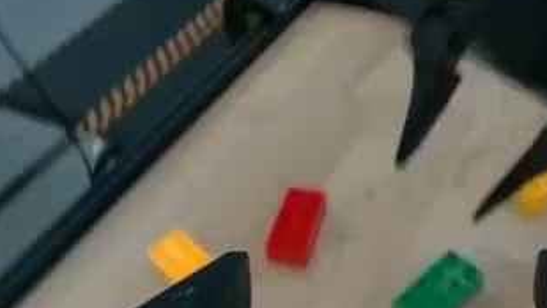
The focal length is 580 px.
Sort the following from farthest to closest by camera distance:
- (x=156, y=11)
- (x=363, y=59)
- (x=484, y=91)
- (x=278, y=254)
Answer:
(x=156, y=11) > (x=363, y=59) > (x=484, y=91) > (x=278, y=254)

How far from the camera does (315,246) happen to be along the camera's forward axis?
45.7 cm

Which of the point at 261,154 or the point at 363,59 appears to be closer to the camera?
the point at 261,154

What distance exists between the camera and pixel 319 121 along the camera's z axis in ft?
1.86

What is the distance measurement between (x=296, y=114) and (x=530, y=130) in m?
0.23

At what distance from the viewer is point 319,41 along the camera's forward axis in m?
0.66

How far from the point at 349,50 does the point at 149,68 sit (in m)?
1.70

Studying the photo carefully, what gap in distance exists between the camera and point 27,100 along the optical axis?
7.592 feet

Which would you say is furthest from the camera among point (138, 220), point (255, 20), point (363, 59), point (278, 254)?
point (255, 20)

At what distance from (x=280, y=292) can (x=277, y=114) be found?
210 millimetres

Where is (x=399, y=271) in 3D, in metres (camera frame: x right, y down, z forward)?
(0.096, 0.090, 0.426)

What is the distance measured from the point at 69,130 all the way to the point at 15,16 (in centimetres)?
103.1

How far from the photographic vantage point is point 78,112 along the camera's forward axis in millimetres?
2114

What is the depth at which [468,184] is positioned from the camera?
0.47 m

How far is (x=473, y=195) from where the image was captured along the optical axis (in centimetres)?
46.6

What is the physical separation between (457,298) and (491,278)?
0.04 metres

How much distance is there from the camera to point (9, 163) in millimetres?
2062

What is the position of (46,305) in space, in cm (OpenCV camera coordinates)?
(-17.5, 11.9, 46.2)

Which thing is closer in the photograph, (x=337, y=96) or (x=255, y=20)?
(x=337, y=96)

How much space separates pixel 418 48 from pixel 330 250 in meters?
0.19

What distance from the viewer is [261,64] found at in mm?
649

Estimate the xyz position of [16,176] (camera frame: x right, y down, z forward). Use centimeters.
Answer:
(-84.5, 7.7, 200.7)

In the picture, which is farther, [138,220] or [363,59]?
[363,59]
